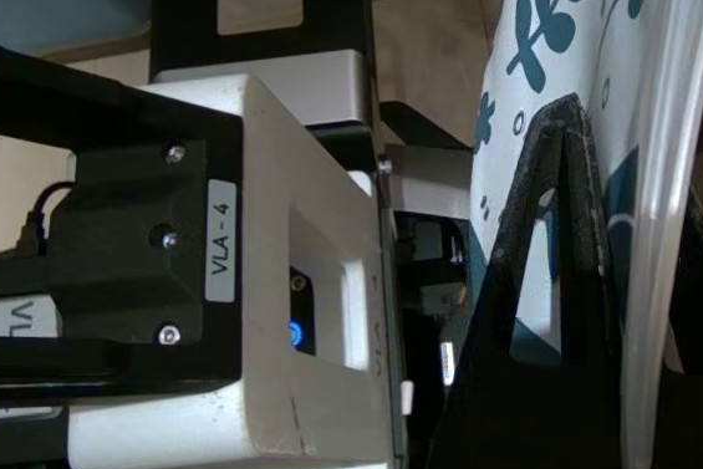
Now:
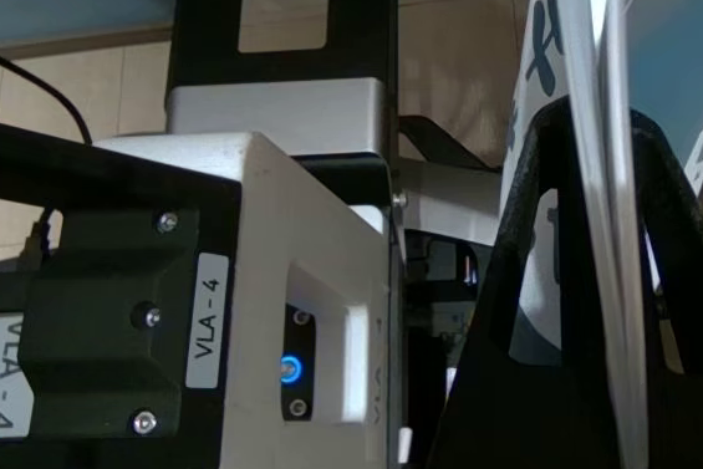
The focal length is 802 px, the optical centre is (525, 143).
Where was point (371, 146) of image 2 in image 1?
[354, 114]
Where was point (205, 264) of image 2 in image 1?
[215, 189]
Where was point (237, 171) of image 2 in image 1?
[237, 107]
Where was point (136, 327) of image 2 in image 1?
[154, 247]
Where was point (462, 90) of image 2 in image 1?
[435, 79]
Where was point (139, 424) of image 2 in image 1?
[164, 338]
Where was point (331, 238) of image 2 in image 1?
[325, 190]
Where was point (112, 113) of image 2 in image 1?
hidden
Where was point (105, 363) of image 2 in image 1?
[128, 283]
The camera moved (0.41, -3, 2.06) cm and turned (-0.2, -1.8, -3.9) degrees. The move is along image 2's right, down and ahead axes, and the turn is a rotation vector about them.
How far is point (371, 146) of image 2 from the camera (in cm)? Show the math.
In image 1: (354, 114)
Lens distortion: small
With the camera's turn undone = (354, 114) rotated by (0.2, 1.8, 3.9) degrees = (383, 101)
Shift in y = 101 - 146 = -45 px
Pixels from centre = 101 - 143 = -42 px
Depth = (focal length * move down - pixels from centre * move ahead) / shift = (802 * (-3) - (-42) * 2.06) / (-45) = (-2406 - (-86.52)) / (-45) = -2319.48 / (-45) = 51.5 cm
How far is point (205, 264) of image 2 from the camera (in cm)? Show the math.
In image 1: (215, 189)
Lens distortion: small
With the camera's turn undone = (215, 189) rotated by (0.2, 1.8, 3.9) degrees = (241, 166)
Shift in y = 166 - 264 = -98 px
Pixels from centre = 166 - 143 = 23 px
Depth = (focal length * move down - pixels from centre * move ahead) / shift = (802 * (-3) - 23 * 2.06) / (-98) = (-2406 - 47.38) / (-98) = -2453.38 / (-98) = 25.0 cm
